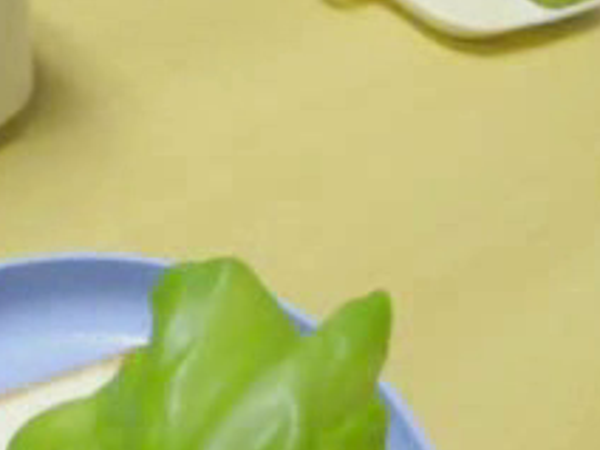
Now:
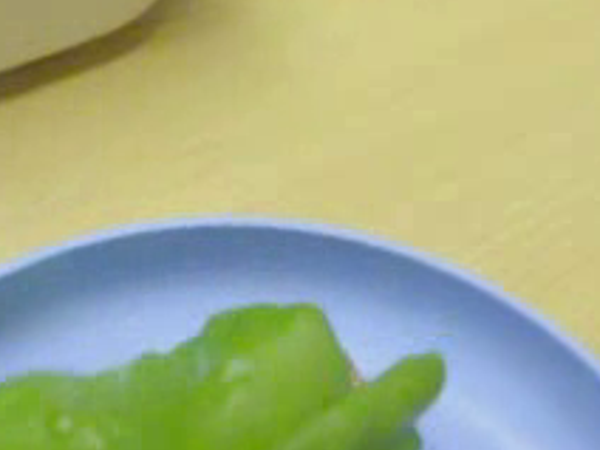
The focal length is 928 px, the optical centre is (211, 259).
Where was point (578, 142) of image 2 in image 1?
[369, 186]
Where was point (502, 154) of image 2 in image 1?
[303, 200]
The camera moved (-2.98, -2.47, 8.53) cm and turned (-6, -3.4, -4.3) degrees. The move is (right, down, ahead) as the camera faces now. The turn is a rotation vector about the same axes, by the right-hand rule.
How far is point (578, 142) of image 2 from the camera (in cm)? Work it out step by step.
Match in image 1: (369, 186)
Lens distortion: too large to triangulate
Depth by eye ≈ 29.2 cm
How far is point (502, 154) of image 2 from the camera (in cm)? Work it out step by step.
Match in image 1: (303, 200)
Lens distortion: too large to triangulate
Depth by eye ≈ 28.5 cm
